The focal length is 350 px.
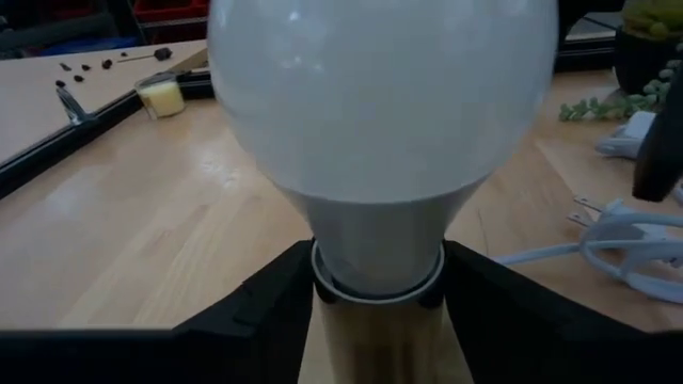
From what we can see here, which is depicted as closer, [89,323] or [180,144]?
[89,323]

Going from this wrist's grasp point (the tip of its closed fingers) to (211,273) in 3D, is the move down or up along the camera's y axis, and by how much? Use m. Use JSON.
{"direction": "down", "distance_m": 0.028}

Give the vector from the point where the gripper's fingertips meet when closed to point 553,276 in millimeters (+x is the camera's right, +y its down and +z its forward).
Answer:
(98, 24, 67)

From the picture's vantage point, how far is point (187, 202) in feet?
0.887

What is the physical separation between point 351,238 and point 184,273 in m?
0.170

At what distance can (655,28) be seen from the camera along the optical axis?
0.305 metres

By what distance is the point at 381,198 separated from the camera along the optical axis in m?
0.060

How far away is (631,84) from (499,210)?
242mm

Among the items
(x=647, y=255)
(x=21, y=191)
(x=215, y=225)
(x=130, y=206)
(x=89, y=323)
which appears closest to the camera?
(x=647, y=255)

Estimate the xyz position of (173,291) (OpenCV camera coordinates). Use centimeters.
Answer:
(-9.7, 5.6, 19.6)

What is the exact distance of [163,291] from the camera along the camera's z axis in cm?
19.7

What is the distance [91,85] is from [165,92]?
0.960 feet

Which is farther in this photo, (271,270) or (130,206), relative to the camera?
(130,206)

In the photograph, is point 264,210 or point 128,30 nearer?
point 264,210

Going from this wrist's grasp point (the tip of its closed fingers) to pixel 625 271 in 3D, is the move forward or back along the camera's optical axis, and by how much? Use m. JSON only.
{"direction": "forward", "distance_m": 0.056}

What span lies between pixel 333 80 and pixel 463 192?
31 millimetres

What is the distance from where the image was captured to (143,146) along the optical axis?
0.367 metres

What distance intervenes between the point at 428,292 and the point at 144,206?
25.7 centimetres

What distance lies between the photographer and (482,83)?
49mm

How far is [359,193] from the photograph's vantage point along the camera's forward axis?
0.060 meters

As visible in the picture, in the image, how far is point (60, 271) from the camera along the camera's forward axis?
0.720 feet

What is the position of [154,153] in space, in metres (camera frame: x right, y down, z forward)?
(-0.194, -0.042, 0.352)

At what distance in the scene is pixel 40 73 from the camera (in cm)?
73.0

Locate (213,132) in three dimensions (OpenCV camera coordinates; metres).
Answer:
(-0.142, -0.067, 0.377)

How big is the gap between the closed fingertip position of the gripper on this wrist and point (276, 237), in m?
0.128

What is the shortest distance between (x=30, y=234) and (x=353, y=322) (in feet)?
0.949

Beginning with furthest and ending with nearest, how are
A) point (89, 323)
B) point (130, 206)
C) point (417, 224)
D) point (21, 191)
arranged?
point (21, 191) > point (130, 206) > point (89, 323) > point (417, 224)
